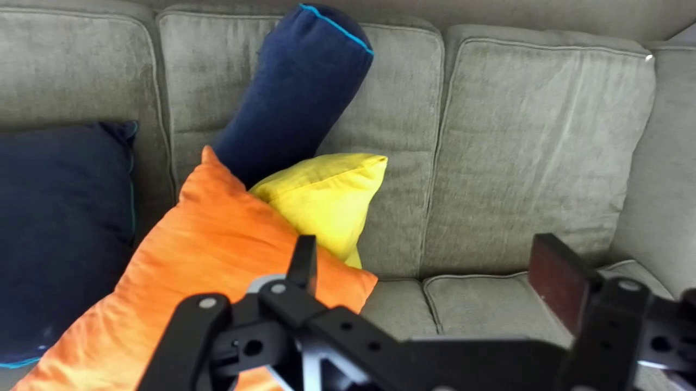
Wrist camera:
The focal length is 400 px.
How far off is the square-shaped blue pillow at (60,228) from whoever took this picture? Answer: 59.1cm
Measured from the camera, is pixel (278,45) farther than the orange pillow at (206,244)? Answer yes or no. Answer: yes
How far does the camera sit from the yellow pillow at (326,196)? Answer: 64.9cm
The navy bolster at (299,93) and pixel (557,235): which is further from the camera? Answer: pixel (557,235)
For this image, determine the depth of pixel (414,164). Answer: 90.4cm
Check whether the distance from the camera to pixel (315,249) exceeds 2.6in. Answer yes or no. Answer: yes
